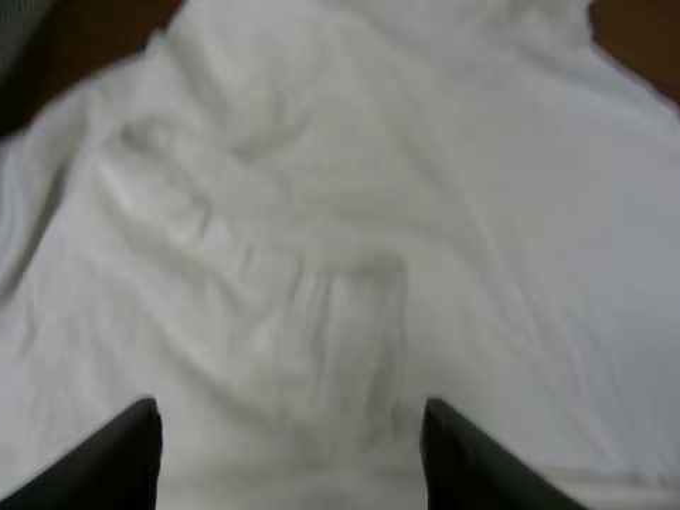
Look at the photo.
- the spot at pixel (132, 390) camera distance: 0.20 metres.
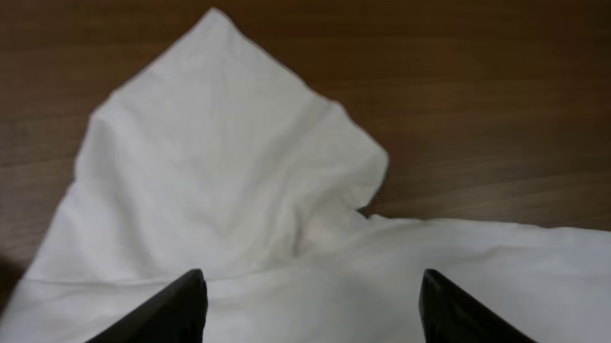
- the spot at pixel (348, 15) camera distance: 0.29 metres.
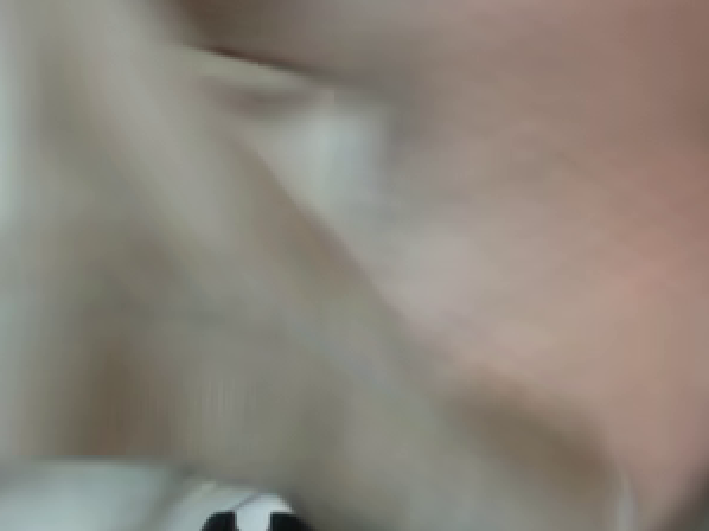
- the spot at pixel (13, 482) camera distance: 0.15 metres.
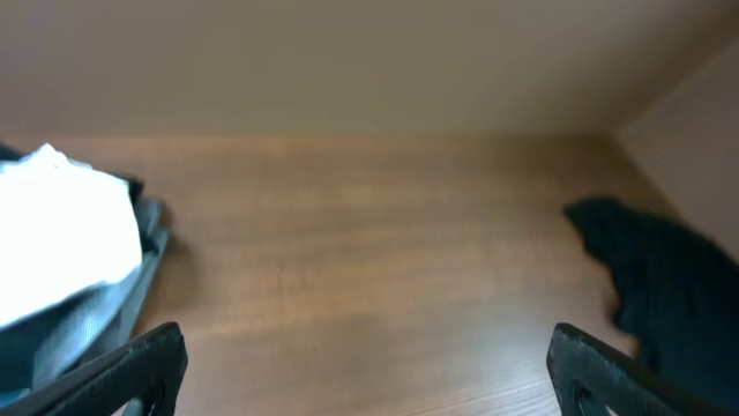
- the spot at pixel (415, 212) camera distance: 0.69 metres.
